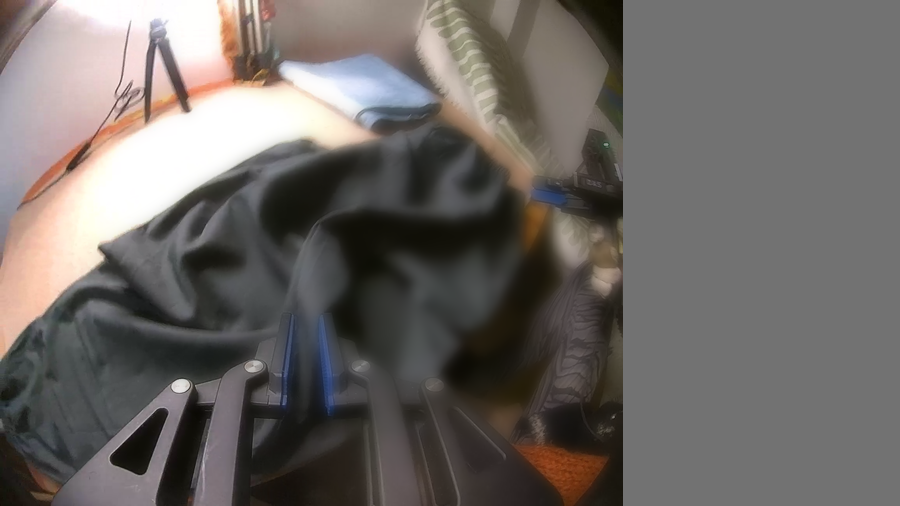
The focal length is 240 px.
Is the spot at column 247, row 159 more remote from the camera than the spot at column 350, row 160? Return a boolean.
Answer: True
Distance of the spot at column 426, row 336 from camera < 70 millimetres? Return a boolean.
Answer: False
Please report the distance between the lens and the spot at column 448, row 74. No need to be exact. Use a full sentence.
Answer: The photo places the spot at column 448, row 74 at a depth of 416 millimetres.
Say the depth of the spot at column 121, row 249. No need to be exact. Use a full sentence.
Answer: In camera coordinates, the spot at column 121, row 249 has a depth of 131 millimetres.
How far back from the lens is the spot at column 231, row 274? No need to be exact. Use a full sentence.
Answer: In this image, the depth of the spot at column 231, row 274 is roughly 145 millimetres.
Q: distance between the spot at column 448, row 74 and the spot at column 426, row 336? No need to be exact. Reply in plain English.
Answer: Straight-line distance, the spot at column 448, row 74 to the spot at column 426, row 336: 683 millimetres.
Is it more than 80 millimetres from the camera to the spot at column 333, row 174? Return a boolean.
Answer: True
